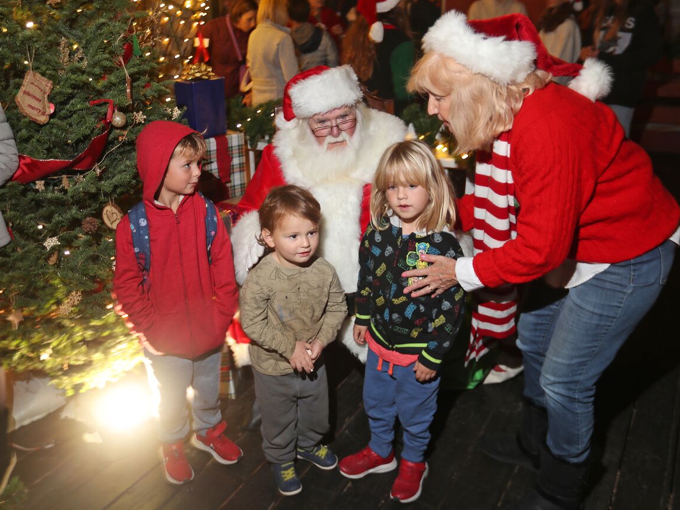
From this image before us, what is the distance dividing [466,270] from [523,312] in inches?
19.9

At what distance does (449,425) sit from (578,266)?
129 cm

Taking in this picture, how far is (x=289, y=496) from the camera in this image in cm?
246

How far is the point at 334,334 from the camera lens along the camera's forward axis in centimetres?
236

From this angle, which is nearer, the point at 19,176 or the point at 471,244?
the point at 19,176

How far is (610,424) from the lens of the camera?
2918 millimetres

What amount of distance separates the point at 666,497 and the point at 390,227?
1714mm

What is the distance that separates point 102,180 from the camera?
2473mm

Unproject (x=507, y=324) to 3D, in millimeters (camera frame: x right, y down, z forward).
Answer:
(800, 333, 2694)

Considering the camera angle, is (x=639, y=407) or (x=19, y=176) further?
(x=639, y=407)

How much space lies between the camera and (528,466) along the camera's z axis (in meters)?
2.63

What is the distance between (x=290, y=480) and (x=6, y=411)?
1.30 meters

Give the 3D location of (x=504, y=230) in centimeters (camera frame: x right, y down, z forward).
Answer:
(64, -10, 219)

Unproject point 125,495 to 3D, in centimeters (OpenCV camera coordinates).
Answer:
(-94, 106, 248)

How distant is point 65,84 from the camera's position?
2.24 meters

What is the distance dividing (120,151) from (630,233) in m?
2.08

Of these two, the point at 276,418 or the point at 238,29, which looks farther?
the point at 238,29

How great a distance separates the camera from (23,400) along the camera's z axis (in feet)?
9.27

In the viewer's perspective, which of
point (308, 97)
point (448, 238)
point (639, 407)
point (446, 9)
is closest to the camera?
point (448, 238)

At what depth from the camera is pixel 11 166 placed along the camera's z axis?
2176mm

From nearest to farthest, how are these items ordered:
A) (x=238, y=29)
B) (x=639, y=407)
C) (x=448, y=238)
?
(x=448, y=238), (x=639, y=407), (x=238, y=29)

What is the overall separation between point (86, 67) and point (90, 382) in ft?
4.69

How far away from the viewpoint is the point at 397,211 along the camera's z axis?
2.13 meters
